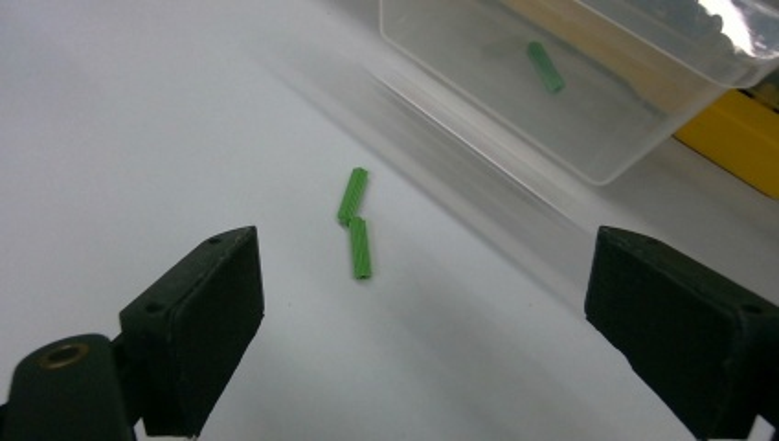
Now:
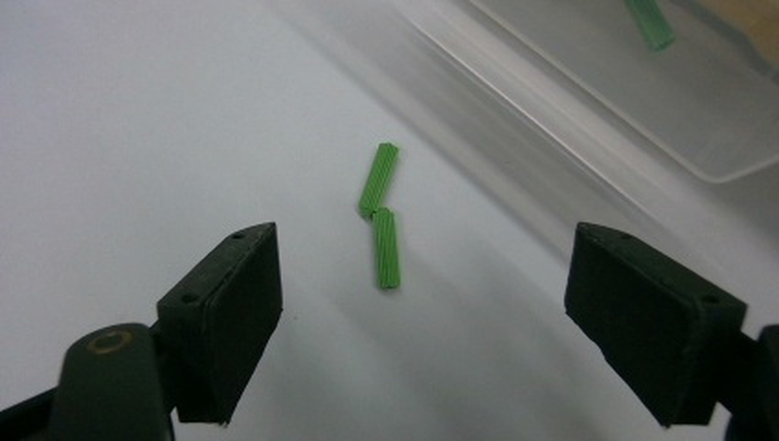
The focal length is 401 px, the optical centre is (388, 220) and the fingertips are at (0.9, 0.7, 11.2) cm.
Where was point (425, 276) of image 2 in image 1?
[393, 269]
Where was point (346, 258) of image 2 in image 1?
[327, 256]
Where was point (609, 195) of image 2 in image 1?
[533, 201]
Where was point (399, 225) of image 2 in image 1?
[370, 230]
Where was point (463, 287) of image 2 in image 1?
[425, 278]
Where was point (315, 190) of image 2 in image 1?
[301, 204]
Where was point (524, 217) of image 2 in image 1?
[470, 222]
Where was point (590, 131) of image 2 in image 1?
[516, 154]
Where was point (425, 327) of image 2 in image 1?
[393, 309]
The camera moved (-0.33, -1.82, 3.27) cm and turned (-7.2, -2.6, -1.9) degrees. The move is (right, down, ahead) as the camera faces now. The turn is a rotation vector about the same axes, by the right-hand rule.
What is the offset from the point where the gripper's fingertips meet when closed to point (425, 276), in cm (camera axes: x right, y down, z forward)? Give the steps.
In image 1: (393, 269)
Lens distortion: small
With the camera's turn undone = (393, 269) rotated by (7.2, 2.6, 1.9) degrees = (410, 219)
Disparity in y = 219 - 276 = -57 px
Pixels from centre = 219 - 220 = -1 px
Depth = (focal length · move down - pixels from centre · move ahead) / disparity = (401 · (-1.82) - (-1) · 3.27) / (-57) = (-729.82 - (-3.27)) / (-57) = -726.55 / (-57) = 12.7 cm
Right of the camera = (x - centre x) · depth / focal length = (425 - 388) · 12.7 / 401 = 1.2 cm
Down from the camera = (y - centre y) · depth / focal length = (276 - 220) · 12.7 / 401 = 1.8 cm
From the fingertips = (right, down, depth) - fingertips = (1.2, 1.8, 12.7) - (0.9, 0.7, 11.2) = (0.3, 1.1, 1.5) cm
Between the fingers? maybe
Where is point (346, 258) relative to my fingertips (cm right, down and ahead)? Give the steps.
In image 1: (327, 256)
Lens distortion: small
With the camera's turn undone = (327, 256) rotated by (7.2, 2.6, 1.9) degrees = (345, 204)
Disparity in y = 204 - 258 = -54 px
Pixels from centre = 204 - 220 = -16 px
Depth = (focal length · move down - pixels from centre · move ahead) / disparity = (401 · (-1.82) - (-16) · 3.27) / (-54) = (-729.82 - (-52.32)) / (-54) = -677.5 / (-54) = 12.5 cm
Right of the camera = (x - centre x) · depth / focal length = (346 - 388) · 12.5 / 401 = -1.3 cm
Down from the camera = (y - centre y) · depth / focal length = (258 - 220) · 12.5 / 401 = 1.2 cm
From the fingertips = (right, down, depth) - fingertips = (-1.3, 1.2, 12.5) - (0.9, 0.7, 11.2) = (-2.2, 0.5, 1.3) cm
Between the fingers? maybe
